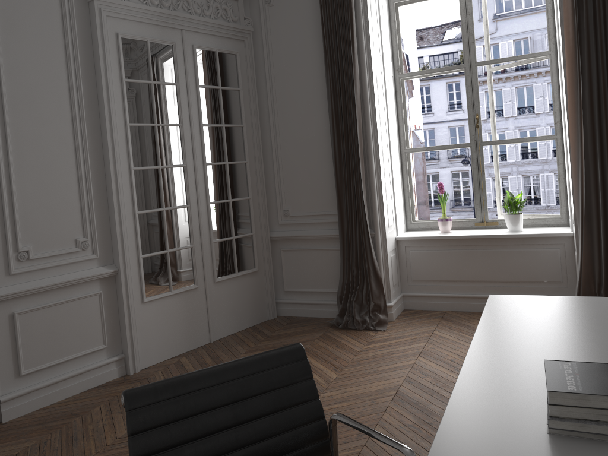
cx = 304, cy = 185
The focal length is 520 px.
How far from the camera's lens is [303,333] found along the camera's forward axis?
14.6 ft

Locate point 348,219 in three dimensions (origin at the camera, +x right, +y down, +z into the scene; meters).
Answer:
(0.39, 0.30, 4.65)

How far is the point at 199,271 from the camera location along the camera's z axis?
4.38m

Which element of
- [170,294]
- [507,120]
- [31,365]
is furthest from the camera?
[507,120]

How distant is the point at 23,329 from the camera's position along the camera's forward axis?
11.0 feet

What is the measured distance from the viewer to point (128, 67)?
3961 millimetres

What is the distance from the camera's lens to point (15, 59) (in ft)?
11.2

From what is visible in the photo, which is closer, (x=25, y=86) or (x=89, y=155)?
(x=25, y=86)

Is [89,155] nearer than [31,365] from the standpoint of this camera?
No

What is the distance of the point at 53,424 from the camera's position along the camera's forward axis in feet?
10.3

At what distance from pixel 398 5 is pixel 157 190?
3006mm

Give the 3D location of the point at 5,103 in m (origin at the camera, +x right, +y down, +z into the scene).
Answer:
(-1.89, -0.52, 3.33)

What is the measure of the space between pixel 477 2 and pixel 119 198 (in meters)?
5.95

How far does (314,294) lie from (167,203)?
1.67 m

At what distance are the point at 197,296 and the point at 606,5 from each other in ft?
12.4

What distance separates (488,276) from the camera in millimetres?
4608

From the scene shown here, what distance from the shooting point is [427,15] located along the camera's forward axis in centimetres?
775

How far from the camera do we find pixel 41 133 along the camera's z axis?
3.50 m

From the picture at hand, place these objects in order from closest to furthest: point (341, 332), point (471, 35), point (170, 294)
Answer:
point (170, 294), point (341, 332), point (471, 35)

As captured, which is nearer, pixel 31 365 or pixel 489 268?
pixel 31 365

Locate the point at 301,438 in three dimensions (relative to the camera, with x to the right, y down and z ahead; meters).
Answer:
(-0.01, 0.64, 1.32)

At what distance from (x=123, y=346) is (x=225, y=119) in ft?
6.72

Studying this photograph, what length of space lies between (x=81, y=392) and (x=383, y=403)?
2065 millimetres
